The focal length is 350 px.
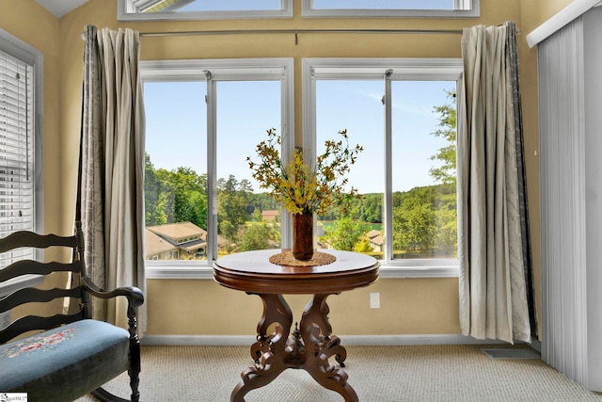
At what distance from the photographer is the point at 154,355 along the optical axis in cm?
248

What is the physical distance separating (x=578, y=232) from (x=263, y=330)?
1945 mm

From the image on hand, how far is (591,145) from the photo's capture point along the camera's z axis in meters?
2.03

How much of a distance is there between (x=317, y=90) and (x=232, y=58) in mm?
682

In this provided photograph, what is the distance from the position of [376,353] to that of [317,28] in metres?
2.44

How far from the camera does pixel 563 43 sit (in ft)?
7.20

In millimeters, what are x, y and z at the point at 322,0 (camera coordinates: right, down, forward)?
(165, -1557, 2699)

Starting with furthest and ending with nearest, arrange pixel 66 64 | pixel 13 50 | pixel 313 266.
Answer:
1. pixel 66 64
2. pixel 13 50
3. pixel 313 266

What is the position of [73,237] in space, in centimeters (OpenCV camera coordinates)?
(-132, 21, 202)

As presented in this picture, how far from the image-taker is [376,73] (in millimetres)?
2719

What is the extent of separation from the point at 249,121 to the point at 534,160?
2146mm

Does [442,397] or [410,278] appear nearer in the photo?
[442,397]

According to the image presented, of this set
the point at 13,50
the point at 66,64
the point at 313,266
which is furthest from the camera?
the point at 66,64

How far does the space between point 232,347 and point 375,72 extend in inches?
93.2

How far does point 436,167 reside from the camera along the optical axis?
108 inches

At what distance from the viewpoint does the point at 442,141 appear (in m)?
2.76

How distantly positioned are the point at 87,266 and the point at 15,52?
58.4 inches

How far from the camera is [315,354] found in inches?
72.8

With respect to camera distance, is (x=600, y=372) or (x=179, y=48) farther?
(x=179, y=48)

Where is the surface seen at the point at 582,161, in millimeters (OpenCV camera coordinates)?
(1657, -232, 2043)

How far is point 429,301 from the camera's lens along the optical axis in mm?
2645

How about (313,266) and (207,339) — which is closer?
(313,266)

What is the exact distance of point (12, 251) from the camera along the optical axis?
7.58ft
